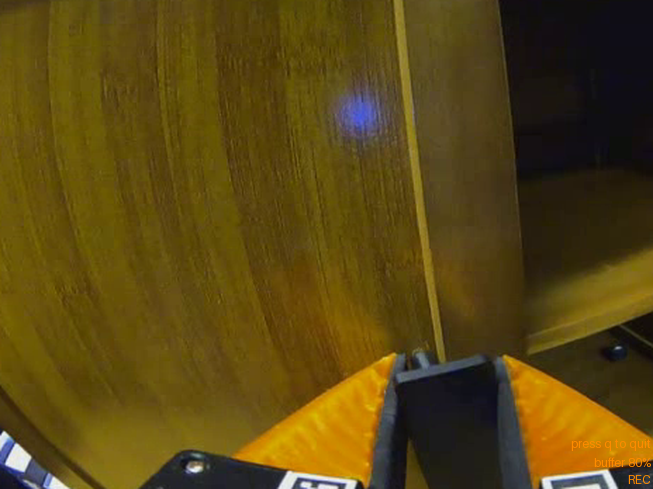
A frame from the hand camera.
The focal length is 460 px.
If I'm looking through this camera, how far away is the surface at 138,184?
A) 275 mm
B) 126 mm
B
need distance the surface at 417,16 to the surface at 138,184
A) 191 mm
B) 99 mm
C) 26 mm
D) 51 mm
B
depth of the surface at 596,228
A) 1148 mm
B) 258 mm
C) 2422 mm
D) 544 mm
B
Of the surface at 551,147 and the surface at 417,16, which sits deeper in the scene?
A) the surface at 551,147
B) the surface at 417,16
A
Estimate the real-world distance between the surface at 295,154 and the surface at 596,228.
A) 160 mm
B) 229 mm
B
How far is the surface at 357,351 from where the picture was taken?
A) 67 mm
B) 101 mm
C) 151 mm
C
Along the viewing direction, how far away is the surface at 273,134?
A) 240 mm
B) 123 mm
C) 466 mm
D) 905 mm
B
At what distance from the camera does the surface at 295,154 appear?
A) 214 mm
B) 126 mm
B
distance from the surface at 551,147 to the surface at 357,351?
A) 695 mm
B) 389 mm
B
